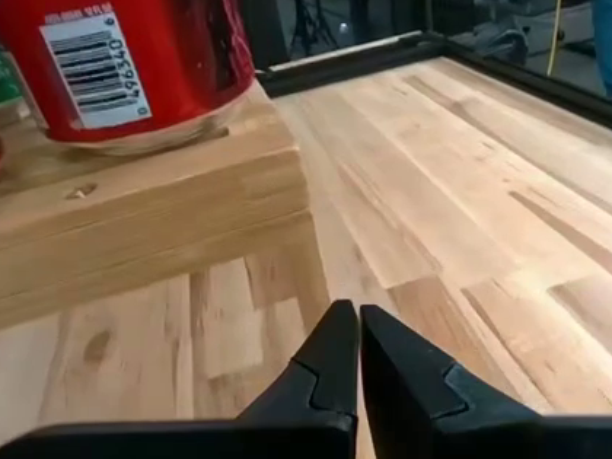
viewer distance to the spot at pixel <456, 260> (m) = 0.327
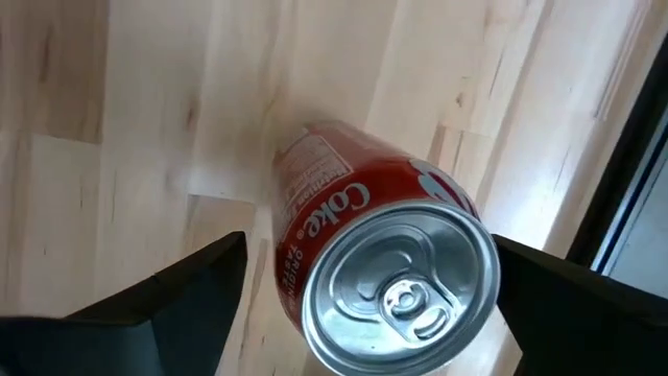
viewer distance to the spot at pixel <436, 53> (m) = 0.193
